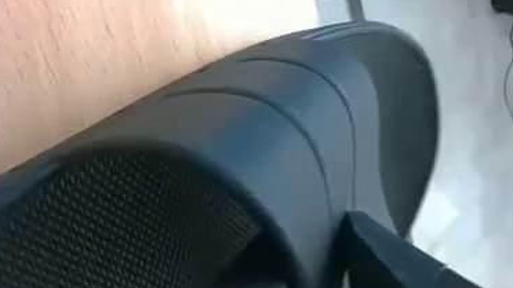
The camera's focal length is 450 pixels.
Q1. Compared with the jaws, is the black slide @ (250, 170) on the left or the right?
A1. I'm going with left.

